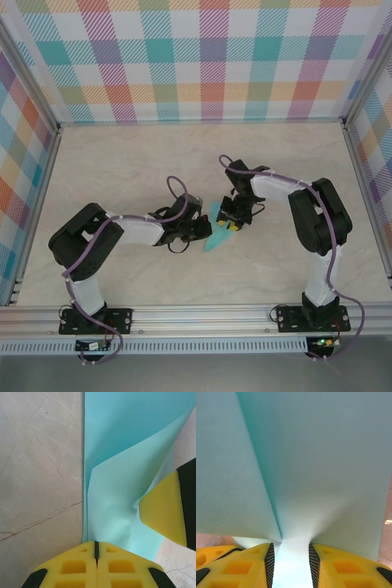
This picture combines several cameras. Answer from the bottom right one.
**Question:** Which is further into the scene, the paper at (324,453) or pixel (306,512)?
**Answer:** It would be pixel (306,512).

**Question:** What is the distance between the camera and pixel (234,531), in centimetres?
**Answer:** It's about 11.1 cm away.

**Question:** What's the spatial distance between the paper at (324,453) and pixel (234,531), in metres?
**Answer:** Roughly 0.087 m in a straight line.

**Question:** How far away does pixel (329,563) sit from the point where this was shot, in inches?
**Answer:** 2.7 in from the camera.

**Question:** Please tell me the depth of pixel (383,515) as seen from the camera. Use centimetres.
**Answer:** Depth: 6.2 cm.

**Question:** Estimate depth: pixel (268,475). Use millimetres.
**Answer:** Its depth is about 69 mm.

